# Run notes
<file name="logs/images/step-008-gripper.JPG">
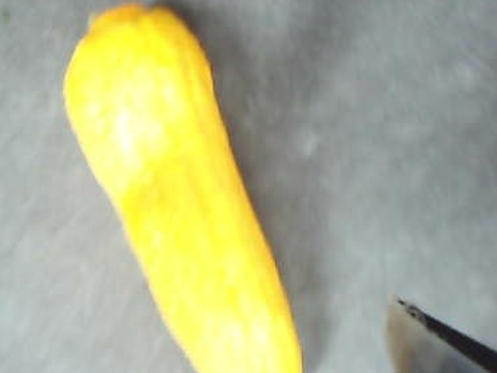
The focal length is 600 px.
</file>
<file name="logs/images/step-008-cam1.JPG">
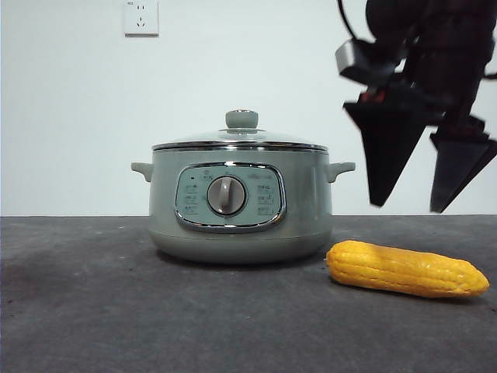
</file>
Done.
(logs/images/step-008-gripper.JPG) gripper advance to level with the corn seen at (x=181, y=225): 0.04 metres
